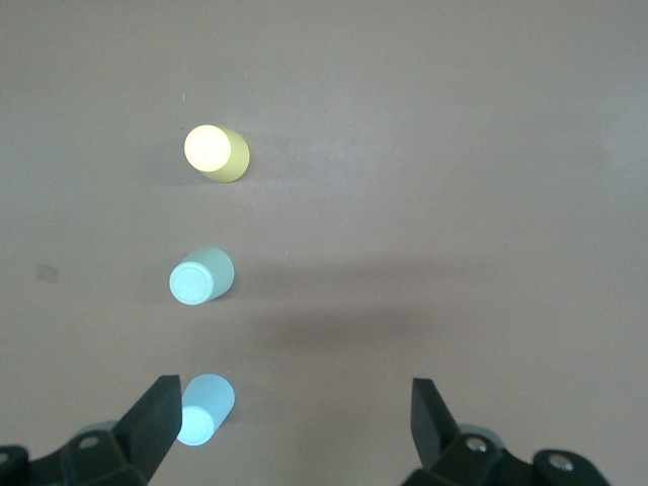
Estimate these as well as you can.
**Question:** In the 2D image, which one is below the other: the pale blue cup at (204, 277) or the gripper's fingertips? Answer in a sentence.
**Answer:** The gripper's fingertips appear below the pale blue cup at (204, 277) in the 2D image.

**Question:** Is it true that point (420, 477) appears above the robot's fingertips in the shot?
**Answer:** No.

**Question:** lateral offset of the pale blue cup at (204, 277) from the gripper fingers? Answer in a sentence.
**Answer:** For the fingers to line up with the pale blue cup at (204, 277), the hand should shift 13.9 cm to the left.

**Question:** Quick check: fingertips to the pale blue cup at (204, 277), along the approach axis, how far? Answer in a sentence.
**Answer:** Ignoring sideways offset, the pale blue cup at (204, 277) is ahead of the fingertips along the approach axis by 32.7 cm.

